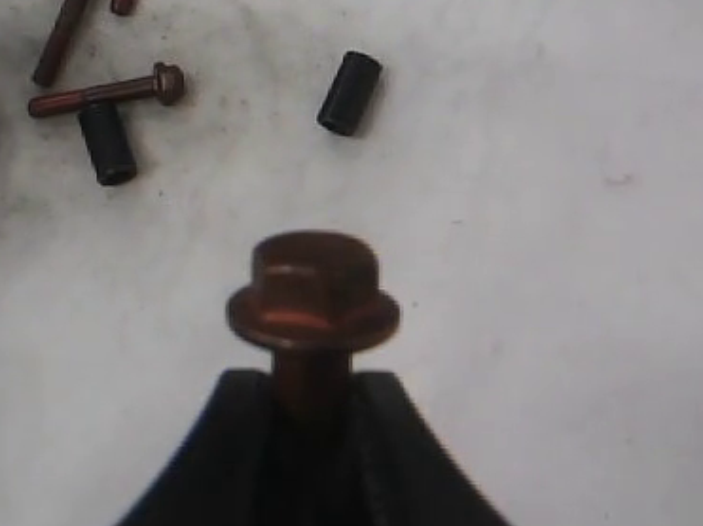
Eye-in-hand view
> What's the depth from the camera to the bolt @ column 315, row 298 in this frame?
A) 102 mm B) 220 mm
A
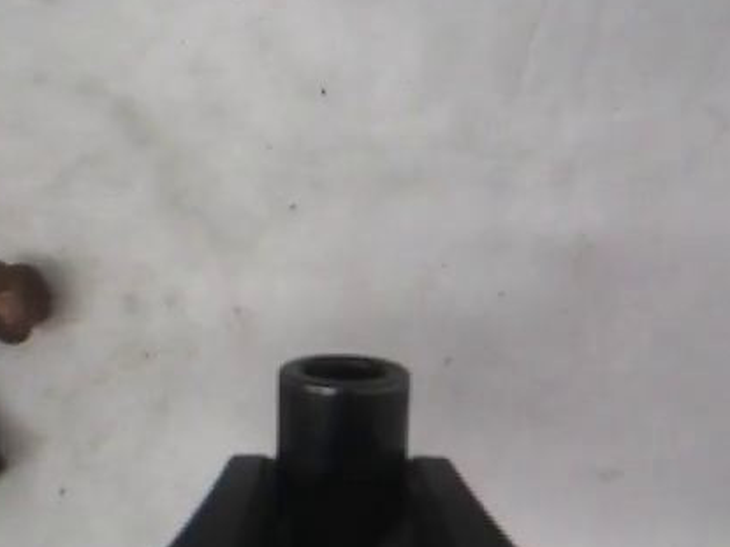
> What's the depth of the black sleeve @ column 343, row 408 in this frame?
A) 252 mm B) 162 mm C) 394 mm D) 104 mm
D
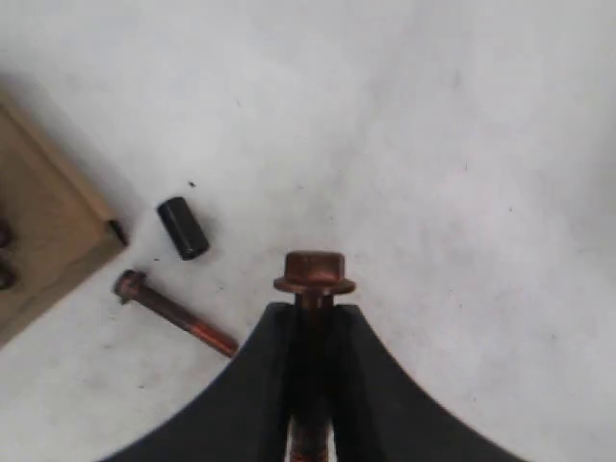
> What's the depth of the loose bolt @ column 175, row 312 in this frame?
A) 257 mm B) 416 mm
A
